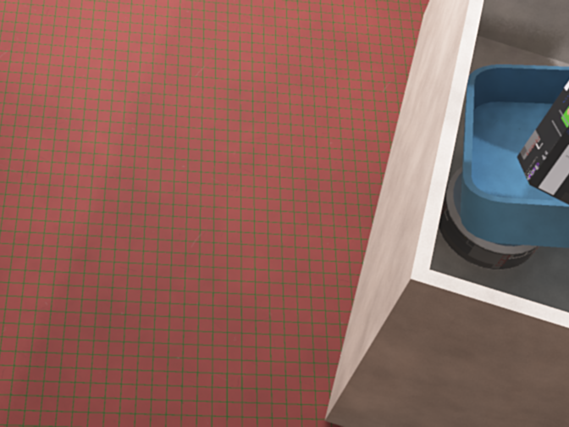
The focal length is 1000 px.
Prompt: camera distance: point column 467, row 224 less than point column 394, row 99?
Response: Yes.

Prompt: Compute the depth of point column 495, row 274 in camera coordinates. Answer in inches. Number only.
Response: 30.5

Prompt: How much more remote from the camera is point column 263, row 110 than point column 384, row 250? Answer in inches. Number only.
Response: 6.7

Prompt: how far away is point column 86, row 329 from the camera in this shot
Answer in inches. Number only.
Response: 27.5

